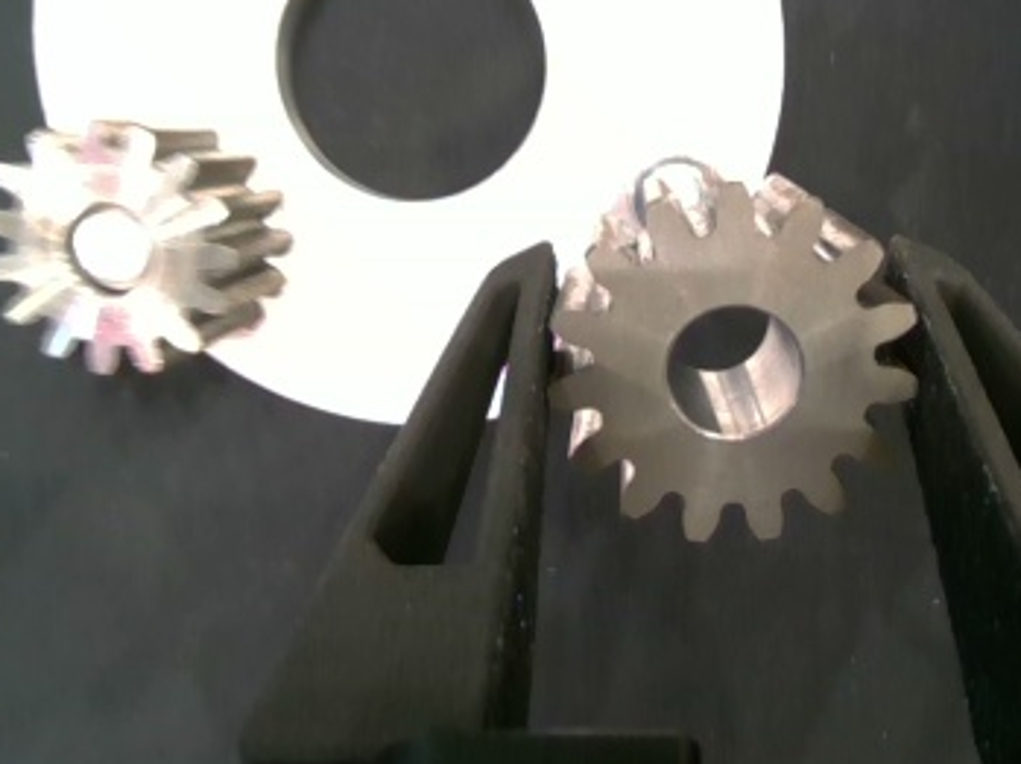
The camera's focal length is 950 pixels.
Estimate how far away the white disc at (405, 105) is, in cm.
17.5
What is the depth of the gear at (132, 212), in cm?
15.1
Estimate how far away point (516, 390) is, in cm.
9.3
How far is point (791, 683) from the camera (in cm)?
20.4
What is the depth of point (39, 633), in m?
0.20
